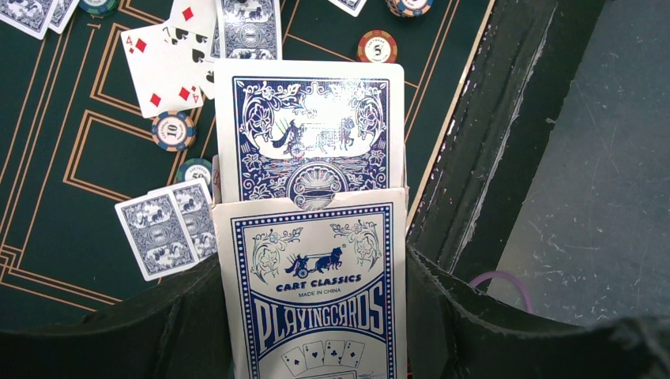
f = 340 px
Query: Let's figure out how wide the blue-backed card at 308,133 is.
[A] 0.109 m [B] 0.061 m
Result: B
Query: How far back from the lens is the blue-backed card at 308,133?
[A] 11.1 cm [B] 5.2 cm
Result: A
